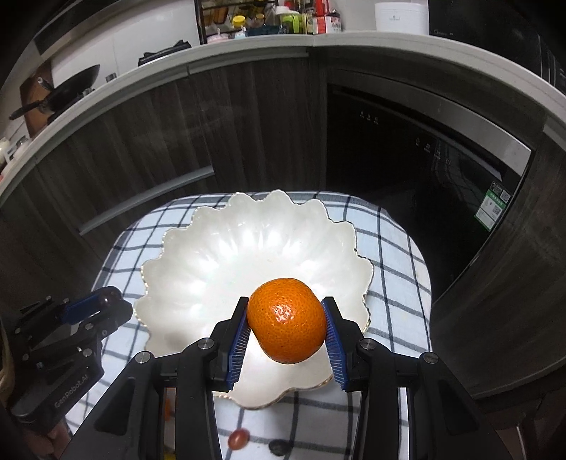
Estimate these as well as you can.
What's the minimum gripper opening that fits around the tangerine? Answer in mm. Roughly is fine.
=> 35
